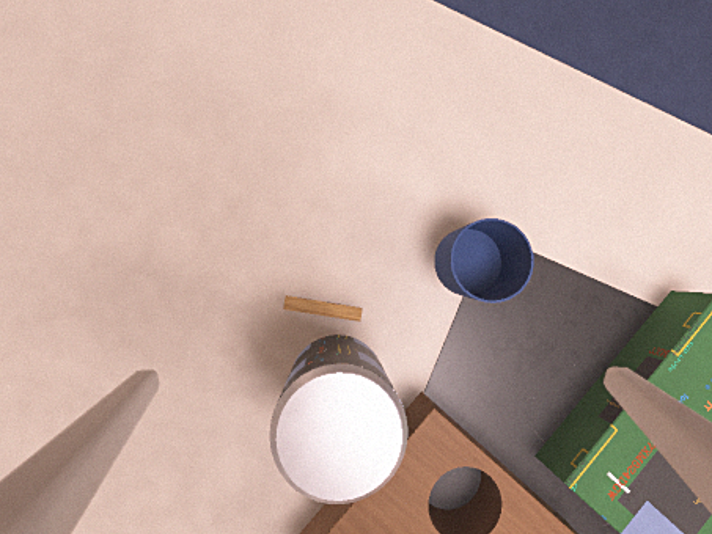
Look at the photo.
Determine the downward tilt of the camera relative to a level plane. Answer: about 87 deg
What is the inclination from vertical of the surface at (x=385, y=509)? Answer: about 90 deg
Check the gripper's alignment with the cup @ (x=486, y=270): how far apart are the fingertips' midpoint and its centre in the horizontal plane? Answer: about 10.3 cm
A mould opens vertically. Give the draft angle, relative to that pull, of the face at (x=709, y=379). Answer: about 90 deg
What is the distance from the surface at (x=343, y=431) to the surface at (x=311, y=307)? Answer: about 11.9 cm
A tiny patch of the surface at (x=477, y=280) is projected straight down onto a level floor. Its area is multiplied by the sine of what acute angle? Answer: about 90 deg
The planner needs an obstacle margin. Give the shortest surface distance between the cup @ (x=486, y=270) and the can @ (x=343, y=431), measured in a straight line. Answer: about 7.6 cm
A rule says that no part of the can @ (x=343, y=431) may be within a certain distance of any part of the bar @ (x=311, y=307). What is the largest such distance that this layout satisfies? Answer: about 1.3 cm
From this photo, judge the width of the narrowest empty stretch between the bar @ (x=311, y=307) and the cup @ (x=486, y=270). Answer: about 6.6 cm
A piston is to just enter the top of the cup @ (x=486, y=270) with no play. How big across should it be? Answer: about 5.5 cm
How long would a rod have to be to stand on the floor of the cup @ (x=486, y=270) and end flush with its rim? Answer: about 4.8 cm
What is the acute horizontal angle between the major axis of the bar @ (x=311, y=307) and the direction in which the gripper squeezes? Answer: about 9 deg
